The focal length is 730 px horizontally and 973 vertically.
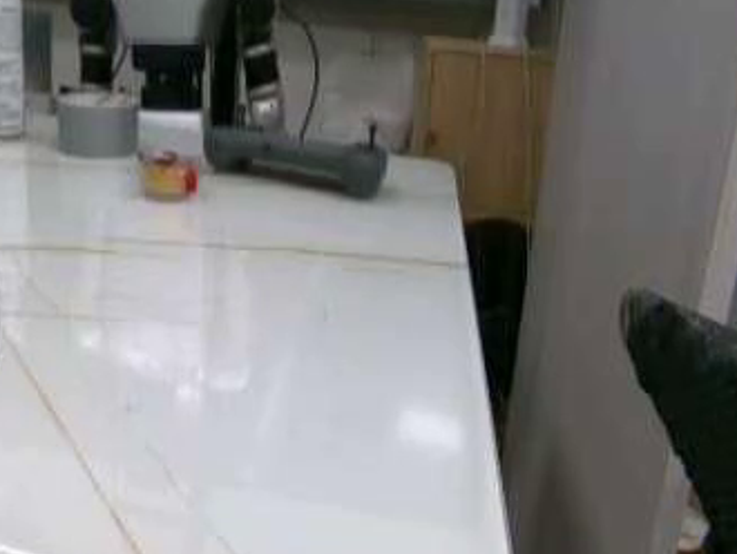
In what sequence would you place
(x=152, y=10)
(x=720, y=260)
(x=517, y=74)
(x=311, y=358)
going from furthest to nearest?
(x=517, y=74), (x=152, y=10), (x=720, y=260), (x=311, y=358)

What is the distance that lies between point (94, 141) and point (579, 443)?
0.683 m

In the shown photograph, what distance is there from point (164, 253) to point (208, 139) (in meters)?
0.258

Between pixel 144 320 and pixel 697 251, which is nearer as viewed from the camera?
pixel 144 320

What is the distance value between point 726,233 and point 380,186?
326mm

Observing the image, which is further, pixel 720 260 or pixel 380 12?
pixel 380 12

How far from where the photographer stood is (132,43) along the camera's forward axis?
106.2 centimetres

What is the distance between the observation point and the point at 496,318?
7.098 feet

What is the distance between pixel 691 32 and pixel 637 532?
1.278 feet

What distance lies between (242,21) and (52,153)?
38.5 centimetres

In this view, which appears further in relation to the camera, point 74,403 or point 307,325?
point 307,325

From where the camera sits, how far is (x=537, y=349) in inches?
47.94

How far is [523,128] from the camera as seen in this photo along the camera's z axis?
2227 mm

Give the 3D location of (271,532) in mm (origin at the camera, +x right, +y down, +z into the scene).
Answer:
(-42, 82, 305)

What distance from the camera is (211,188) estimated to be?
2.448 feet

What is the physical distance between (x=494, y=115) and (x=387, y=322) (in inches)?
70.49

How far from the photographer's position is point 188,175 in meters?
0.700

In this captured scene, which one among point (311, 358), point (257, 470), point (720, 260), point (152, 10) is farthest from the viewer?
point (152, 10)

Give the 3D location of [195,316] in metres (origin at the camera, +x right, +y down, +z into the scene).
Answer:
(-0.116, 0.019, 0.473)

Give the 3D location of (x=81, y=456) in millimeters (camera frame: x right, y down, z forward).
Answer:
(-137, 64, 326)

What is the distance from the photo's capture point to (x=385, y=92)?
98.13 inches

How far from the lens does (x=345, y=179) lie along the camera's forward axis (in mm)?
778

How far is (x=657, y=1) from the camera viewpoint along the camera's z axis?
0.869 metres
